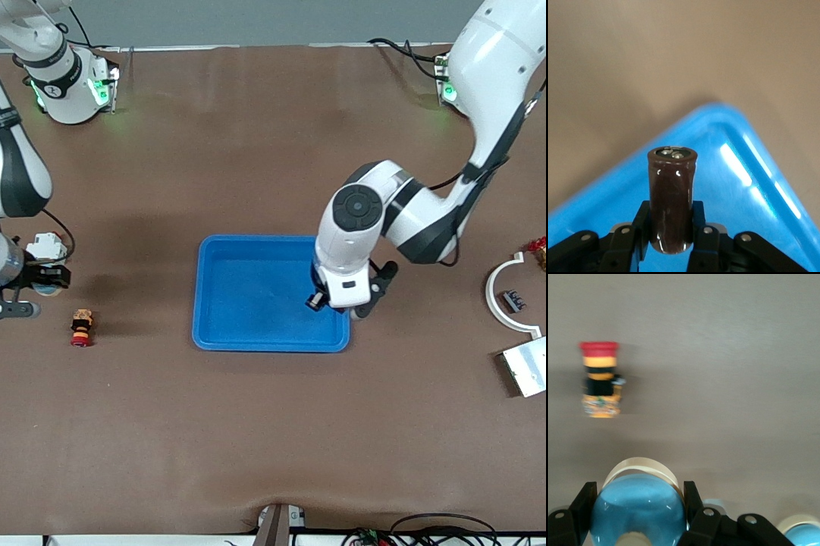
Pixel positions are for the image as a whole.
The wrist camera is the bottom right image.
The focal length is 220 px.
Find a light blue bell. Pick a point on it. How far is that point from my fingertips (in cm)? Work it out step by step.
Where the fingertips would meet: at (639, 490), depth ≈ 16.4 cm
Light blue bell: at (637, 509), depth ≈ 11.8 cm
Ahead = object depth - fingertip depth = 11.8 - 16.4 = -4.6 cm
Right of the fingertips ≈ 0.2 cm
Down from the fingertips ≈ -0.6 cm
Distance = sqrt(ahead^2 + right^2 + down^2) = sqrt((-4.6)^2 + 0.2^2 + (-0.6)^2) = 4.6 cm
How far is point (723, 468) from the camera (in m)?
0.271
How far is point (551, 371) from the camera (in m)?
0.245
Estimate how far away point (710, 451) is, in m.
0.265
